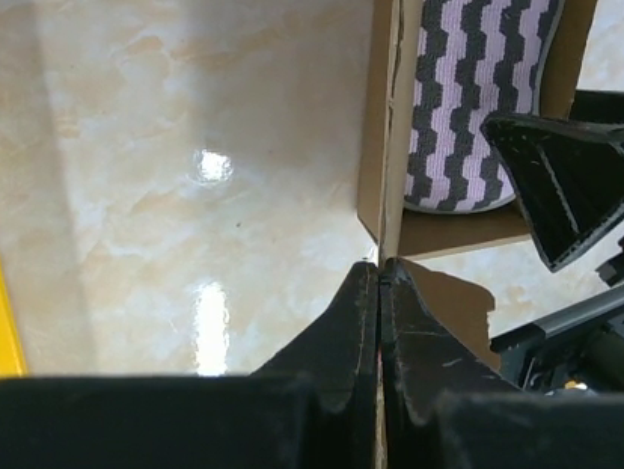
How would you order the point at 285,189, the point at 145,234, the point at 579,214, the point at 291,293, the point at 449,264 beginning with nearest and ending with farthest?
the point at 579,214, the point at 145,234, the point at 285,189, the point at 291,293, the point at 449,264

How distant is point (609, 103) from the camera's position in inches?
10.78

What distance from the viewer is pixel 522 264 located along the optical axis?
0.46 meters

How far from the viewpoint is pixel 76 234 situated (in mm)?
262

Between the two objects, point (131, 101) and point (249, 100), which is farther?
point (249, 100)

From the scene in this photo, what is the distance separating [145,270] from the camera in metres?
0.29

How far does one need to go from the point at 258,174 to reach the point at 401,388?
0.23 metres

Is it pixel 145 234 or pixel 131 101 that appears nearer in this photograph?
pixel 131 101

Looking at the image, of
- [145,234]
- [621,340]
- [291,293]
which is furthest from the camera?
[621,340]

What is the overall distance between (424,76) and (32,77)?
0.544 ft

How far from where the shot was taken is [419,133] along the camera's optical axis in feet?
0.96

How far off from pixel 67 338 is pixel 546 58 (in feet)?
0.88

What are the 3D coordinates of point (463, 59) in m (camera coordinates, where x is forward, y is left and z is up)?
(0.276, -0.073, 0.085)

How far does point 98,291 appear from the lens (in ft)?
0.93

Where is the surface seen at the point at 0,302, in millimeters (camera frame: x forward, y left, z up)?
(194, 96, -21)

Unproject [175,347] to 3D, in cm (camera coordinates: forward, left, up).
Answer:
(32.2, 7.1, -5.9)

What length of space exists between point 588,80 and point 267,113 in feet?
0.81

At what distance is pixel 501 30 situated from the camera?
0.888ft

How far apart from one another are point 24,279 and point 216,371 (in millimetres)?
122

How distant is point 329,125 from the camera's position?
300 millimetres

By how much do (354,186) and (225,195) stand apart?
77 mm

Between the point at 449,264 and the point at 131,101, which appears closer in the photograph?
the point at 131,101

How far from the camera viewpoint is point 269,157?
292mm
